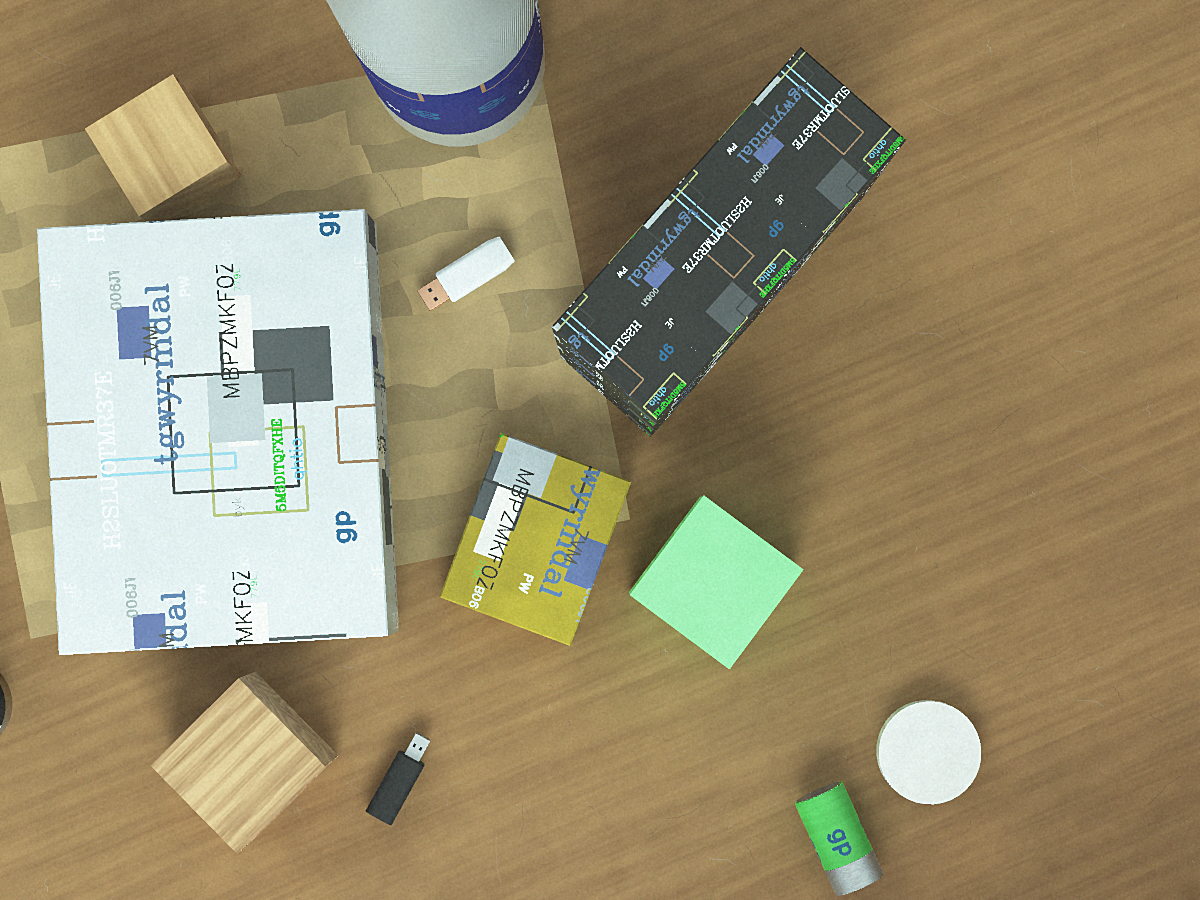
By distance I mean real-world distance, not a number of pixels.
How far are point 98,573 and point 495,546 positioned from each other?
0.191 metres

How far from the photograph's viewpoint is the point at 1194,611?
1.294 meters

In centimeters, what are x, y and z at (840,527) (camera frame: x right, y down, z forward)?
(12.0, 3.9, 129.6)

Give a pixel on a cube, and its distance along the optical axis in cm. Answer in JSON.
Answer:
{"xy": [715, 581], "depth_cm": 123.6}

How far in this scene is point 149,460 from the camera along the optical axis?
1.235 m

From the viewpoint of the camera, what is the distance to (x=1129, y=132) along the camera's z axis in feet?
4.269

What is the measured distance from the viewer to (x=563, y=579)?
1.268m

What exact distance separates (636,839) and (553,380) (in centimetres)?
23.3

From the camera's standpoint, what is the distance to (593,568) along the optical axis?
1268mm

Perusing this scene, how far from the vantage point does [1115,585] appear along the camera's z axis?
1.294 metres

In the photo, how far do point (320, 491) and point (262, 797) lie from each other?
148mm

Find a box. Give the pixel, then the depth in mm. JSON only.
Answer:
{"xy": [217, 431], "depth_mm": 1235}

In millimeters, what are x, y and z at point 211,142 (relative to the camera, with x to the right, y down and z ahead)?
(-188, -149, 1253)

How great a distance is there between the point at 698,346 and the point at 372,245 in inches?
9.40

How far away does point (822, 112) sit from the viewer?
1.100m

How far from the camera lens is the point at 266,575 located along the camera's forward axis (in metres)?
1.233
